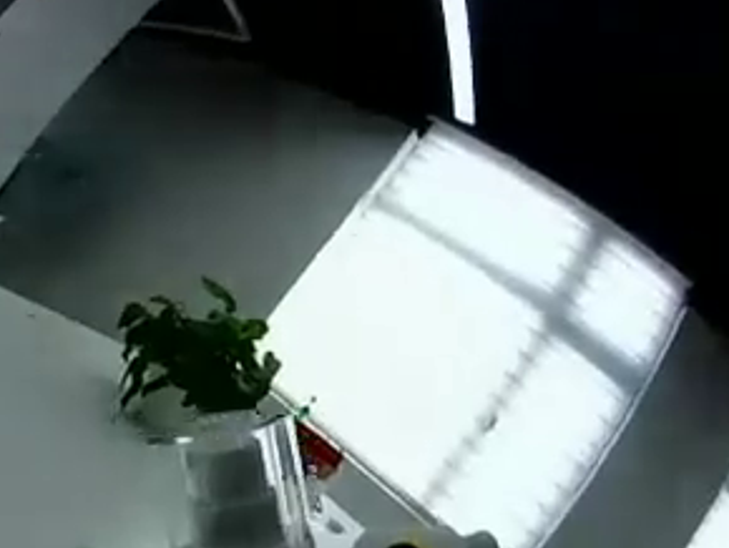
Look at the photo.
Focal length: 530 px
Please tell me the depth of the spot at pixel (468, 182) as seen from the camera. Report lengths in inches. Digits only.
116.2
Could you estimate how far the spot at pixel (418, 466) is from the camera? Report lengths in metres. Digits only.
2.423
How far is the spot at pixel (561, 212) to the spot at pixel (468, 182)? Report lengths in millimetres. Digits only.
543
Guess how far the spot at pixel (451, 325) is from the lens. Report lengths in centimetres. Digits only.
266.0
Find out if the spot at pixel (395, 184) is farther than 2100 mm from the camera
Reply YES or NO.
YES.
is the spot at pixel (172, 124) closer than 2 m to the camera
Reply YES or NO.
NO.
